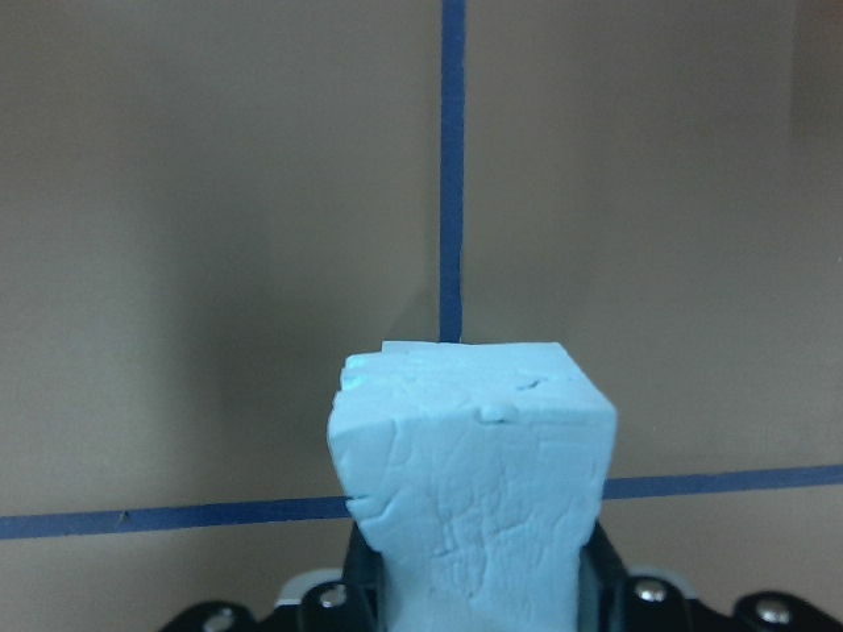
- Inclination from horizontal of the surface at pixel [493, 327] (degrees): 0
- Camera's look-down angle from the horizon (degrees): 81
